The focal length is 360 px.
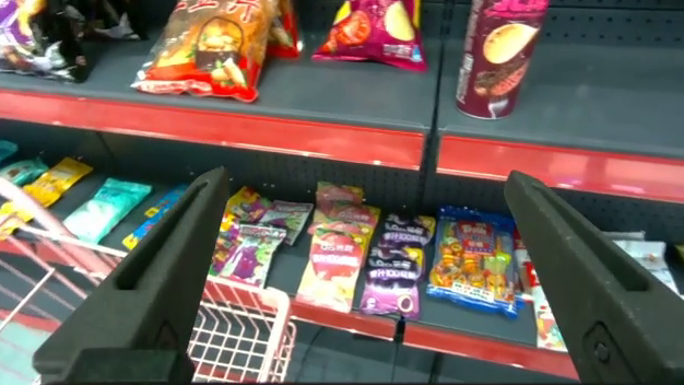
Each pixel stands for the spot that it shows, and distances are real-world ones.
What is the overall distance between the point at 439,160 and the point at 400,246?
40.2cm

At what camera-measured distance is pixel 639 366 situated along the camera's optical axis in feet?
0.225

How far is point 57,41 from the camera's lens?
49.9 centimetres

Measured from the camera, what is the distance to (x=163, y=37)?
506 millimetres

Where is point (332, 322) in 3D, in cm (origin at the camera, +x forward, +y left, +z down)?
(67.1, 1.6, 24.7)

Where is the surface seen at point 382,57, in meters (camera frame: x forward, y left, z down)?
(0.505, -0.059, -0.191)

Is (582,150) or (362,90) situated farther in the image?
(362,90)

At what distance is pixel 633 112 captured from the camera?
0.379 meters

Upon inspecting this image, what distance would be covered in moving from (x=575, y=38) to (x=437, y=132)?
353mm

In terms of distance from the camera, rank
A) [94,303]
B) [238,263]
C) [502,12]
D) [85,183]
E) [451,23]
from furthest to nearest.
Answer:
[85,183]
[238,263]
[451,23]
[502,12]
[94,303]

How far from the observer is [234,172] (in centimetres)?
89.8

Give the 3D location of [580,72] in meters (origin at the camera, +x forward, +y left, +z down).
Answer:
(0.461, -0.313, -0.156)

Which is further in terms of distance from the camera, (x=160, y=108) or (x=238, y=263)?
(x=238, y=263)

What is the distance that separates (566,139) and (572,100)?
9.2 cm

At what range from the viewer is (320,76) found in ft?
1.610

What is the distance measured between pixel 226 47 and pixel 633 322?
46.7cm

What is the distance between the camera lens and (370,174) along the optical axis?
31.75 inches

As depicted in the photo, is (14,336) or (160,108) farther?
(14,336)

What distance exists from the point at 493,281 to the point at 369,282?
232 millimetres

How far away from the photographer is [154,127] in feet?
1.505

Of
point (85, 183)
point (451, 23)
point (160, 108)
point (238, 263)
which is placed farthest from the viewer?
point (85, 183)

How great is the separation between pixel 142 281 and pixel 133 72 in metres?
0.569

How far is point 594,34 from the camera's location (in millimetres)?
534
